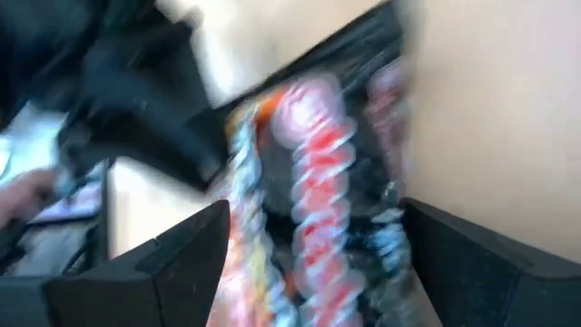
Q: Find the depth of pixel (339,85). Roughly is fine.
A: 10 cm.
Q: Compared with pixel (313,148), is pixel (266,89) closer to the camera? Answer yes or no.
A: No.
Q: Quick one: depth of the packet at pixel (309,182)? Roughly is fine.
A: 10 cm.
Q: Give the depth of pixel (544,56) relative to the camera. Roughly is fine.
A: 8 cm.
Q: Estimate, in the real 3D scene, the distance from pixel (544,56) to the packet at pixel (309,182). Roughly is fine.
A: 8 cm.
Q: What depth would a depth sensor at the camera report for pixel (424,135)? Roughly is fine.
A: 10 cm.
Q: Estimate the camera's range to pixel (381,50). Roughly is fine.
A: 10 cm.
